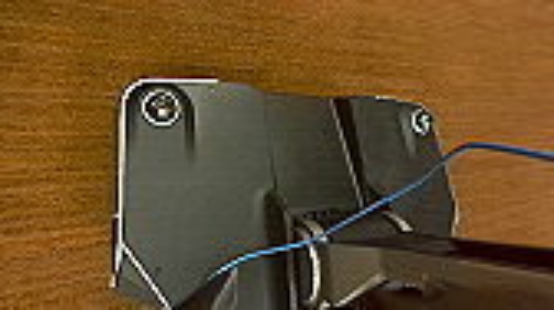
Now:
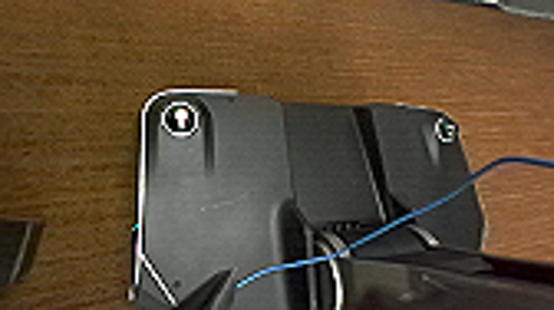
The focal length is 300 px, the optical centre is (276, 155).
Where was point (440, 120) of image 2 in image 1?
[416, 112]
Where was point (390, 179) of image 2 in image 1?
[367, 168]
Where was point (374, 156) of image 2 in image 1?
[353, 146]
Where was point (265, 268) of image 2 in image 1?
[244, 255]
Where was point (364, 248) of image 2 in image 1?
[341, 232]
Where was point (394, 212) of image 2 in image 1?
[370, 200]
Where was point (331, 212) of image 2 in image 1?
[311, 200]
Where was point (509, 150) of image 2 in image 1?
[481, 140]
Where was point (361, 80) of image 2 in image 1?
[342, 71]
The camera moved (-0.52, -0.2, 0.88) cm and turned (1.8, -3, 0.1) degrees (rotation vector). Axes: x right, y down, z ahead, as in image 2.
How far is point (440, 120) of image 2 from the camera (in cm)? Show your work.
Match in image 1: (416, 112)
Lens distortion: small
Without the rotation = (416, 112) rotated by (-1.8, 3, -0.1) degrees = (435, 120)
Disparity in x = 435 - 440 = -5 px, too small to triangulate
Depth by eye ≈ 63.9 cm
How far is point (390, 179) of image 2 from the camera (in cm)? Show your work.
Match in image 1: (367, 168)
Lens distortion: small
Without the rotation = (367, 168) rotated by (-1.8, 3, -0.1) degrees = (385, 178)
Disparity in x = 385 - 390 = -5 px, too small to triangulate
Depth by eye ≈ 55.7 cm
